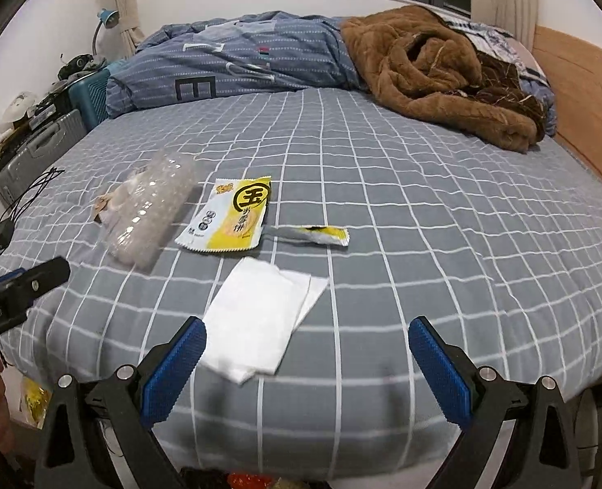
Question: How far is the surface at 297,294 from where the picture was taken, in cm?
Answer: Estimated at 18.4 cm.

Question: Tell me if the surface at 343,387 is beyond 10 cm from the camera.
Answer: Yes

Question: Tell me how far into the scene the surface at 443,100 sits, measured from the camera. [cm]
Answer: Close to 46.8 cm.

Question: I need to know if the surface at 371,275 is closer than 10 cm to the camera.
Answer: No

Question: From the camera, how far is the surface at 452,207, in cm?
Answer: That's 26.9 cm.

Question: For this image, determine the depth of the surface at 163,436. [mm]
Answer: 126 mm from the camera.

